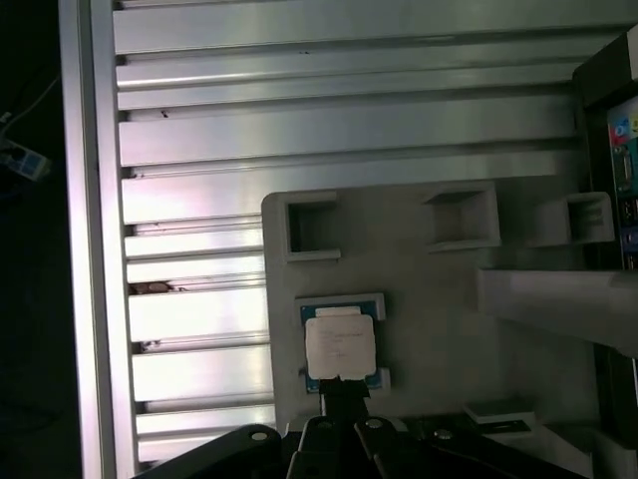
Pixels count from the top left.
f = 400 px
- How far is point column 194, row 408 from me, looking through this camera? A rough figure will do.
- approx. 265 mm
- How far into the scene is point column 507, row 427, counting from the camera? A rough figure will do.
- approx. 239 mm
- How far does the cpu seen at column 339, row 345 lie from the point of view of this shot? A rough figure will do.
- approx. 246 mm
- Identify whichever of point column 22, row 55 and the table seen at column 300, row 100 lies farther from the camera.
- point column 22, row 55
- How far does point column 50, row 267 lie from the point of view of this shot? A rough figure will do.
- approx. 1062 mm
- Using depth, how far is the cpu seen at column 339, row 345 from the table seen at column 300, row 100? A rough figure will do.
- approx. 168 mm
